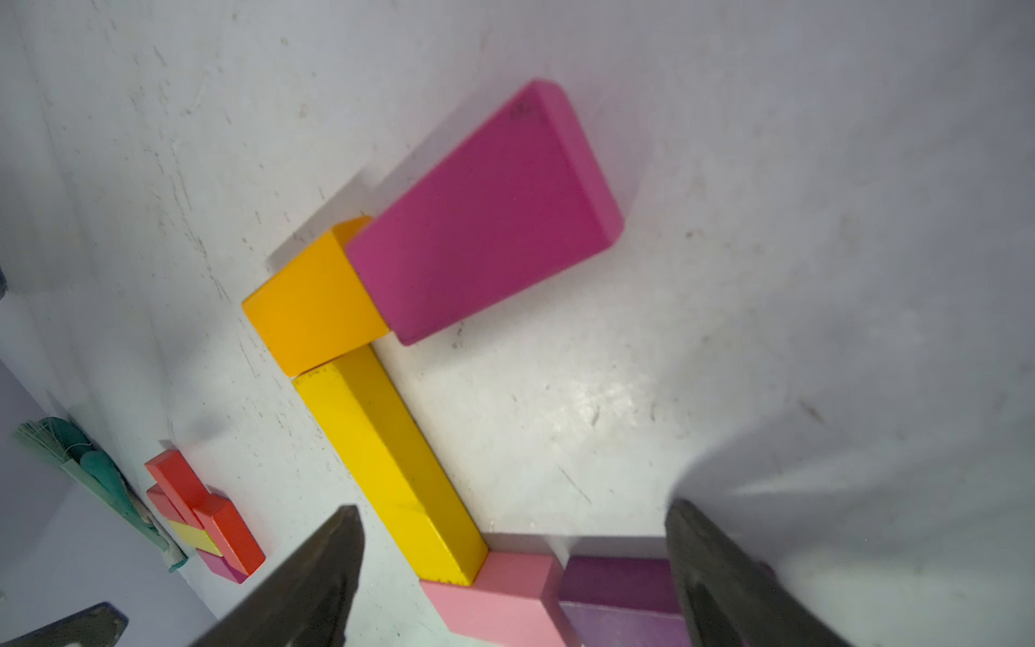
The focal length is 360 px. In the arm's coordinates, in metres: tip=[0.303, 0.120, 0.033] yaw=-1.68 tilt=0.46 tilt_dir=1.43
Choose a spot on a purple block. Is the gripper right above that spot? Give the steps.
Purple block: at (620, 603)
Spot straight below the gripper: (543, 465)
Gap right in the picture ≈ 0.029 m
Gap up in the picture ≈ -0.025 m
Picture right, in the arm's axes = (cos(yaw), sin(yaw)) = (cos(-1.68), sin(-1.68)) = (-0.109, -0.994)
Picture up, in the arm's axes = (-sin(yaw), cos(yaw)) = (0.994, -0.109)
Move = gap right × picture right + gap up × picture up = 0.029 × (-0.109, -0.994) + (-0.025) × (0.994, -0.109) = (-0.028, -0.026) m
Target = tip + move = (0.303, 0.120) + (-0.028, -0.026) = (0.275, 0.094) m
Length of the move = √((-0.028)² + (-0.026)²) = 0.038 m
Lined up (within 0.02 m)? 0.038 ≥ 0.02, so no
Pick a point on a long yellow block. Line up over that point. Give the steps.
Long yellow block: at (350, 396)
Spot straight below the gripper: (543, 465)
Gap right in the picture ≈ -0.060 m
Gap up in the picture ≈ 0.015 m
Picture right, in the arm's axes = (cos(yaw), sin(yaw)) = (cos(-1.68), sin(-1.68)) = (-0.109, -0.994)
Picture up, in the arm's axes = (-sin(yaw), cos(yaw)) = (0.994, -0.109)
Move = gap right × picture right + gap up × picture up = -0.060 × (-0.109, -0.994) + 0.015 × (0.994, -0.109) = (0.021, 0.058) m
Target = tip + move = (0.303, 0.120) + (0.021, 0.058) = (0.324, 0.178) m
Length of the move = √(0.021² + 0.058²) = 0.062 m
Lined up already (within 0.02 m)? 0.062 ≥ 0.02, so no
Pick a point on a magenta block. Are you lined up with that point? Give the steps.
Magenta block: at (512, 212)
Spot straight below the gripper: (543, 465)
Gap right in the picture ≈ -0.003 m
Gap up in the picture ≈ 0.074 m
Picture right, in the arm's axes = (cos(yaw), sin(yaw)) = (cos(-1.68), sin(-1.68)) = (-0.109, -0.994)
Picture up, in the arm's axes = (-sin(yaw), cos(yaw)) = (0.994, -0.109)
Move = gap right × picture right + gap up × picture up = -0.003 × (-0.109, -0.994) + 0.074 × (0.994, -0.109) = (0.074, -0.005) m
Target = tip + move = (0.303, 0.120) + (0.074, -0.005) = (0.377, 0.115) m
Length of the move = √(0.074² + (-0.005)²) = 0.074 m
Lined up (within 0.02 m)? 0.074 ≥ 0.02, so no
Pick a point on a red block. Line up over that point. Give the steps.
Red block: at (170, 470)
Spot straight below the gripper: (543, 465)
Gap right in the picture ≈ -0.291 m
Gap up in the picture ≈ -0.133 m
Picture right, in the arm's axes = (cos(yaw), sin(yaw)) = (cos(-1.68), sin(-1.68)) = (-0.109, -0.994)
Picture up, in the arm's axes = (-sin(yaw), cos(yaw)) = (0.994, -0.109)
Move = gap right × picture right + gap up × picture up = -0.291 × (-0.109, -0.994) + (-0.133) × (0.994, -0.109) = (-0.100, 0.304) m
Target = tip + move = (0.303, 0.120) + (-0.100, 0.304) = (0.203, 0.424) m
Length of the move = √((-0.100)² + 0.304²) = 0.320 m
Lined up already (within 0.02 m)? 0.320 ≥ 0.02, so no
